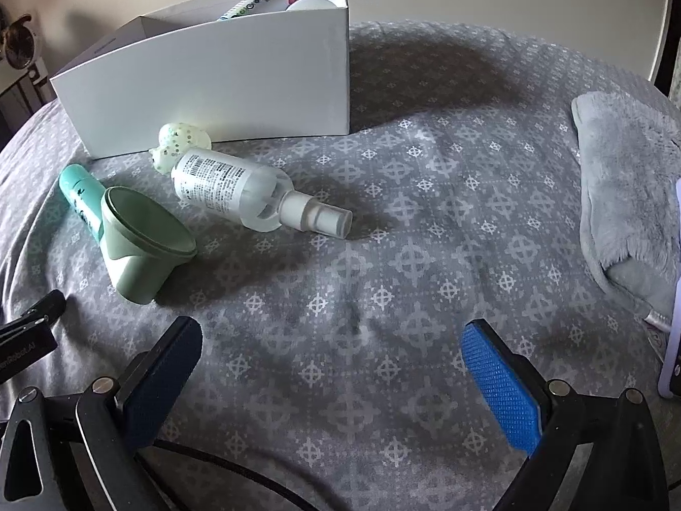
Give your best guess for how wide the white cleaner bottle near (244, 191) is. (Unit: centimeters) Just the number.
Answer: 3.8
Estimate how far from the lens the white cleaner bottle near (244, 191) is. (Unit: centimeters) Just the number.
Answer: 17.6
